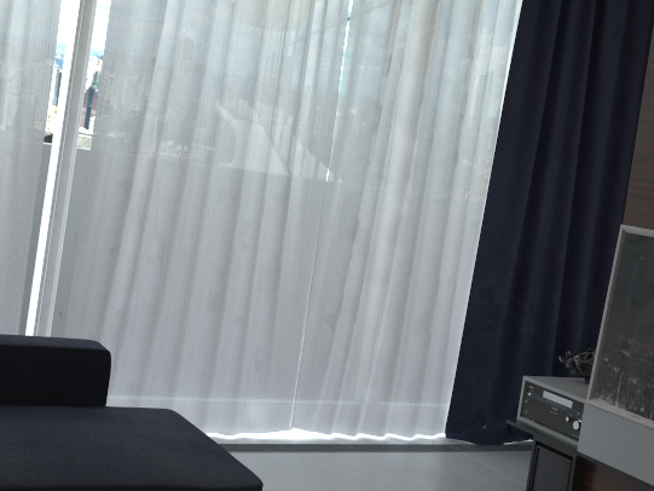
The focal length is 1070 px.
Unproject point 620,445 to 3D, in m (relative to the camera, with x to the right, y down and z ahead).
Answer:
(1.08, 0.73, 4.01)

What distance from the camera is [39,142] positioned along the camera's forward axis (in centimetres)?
424

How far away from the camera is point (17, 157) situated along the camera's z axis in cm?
420

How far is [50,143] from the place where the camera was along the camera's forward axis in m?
4.38

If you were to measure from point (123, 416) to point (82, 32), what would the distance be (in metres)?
1.63

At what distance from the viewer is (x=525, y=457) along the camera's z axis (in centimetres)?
527

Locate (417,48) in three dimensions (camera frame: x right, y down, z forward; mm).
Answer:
(427, -926, 4999)

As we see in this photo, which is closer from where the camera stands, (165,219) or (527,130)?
(165,219)

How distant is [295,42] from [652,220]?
1.71 meters

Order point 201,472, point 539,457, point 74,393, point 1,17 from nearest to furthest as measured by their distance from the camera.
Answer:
1. point 201,472
2. point 74,393
3. point 1,17
4. point 539,457

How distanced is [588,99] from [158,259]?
96.8 inches

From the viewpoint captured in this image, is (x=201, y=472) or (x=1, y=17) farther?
(x=1, y=17)

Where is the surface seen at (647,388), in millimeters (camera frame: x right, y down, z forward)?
(1160, 516, 3949)

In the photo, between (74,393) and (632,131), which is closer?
(74,393)

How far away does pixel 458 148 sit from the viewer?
513 cm

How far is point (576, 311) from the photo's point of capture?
18.5 feet

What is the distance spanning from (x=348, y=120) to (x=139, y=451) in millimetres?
2083

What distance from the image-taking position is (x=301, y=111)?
188 inches

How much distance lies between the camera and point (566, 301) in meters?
5.66

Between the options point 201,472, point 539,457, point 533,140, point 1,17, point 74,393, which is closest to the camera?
point 201,472

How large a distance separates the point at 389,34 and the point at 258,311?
4.57ft

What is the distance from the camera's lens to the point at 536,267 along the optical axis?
5.48m

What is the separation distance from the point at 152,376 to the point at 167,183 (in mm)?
835
